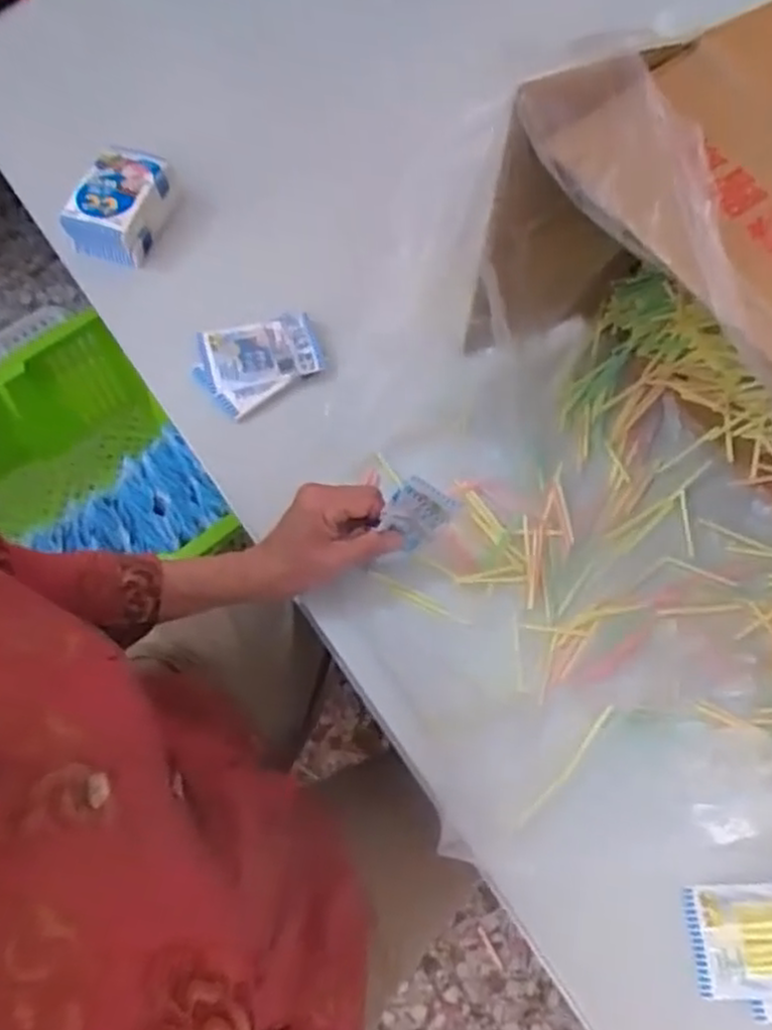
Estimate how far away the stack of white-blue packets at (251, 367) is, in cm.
65.5
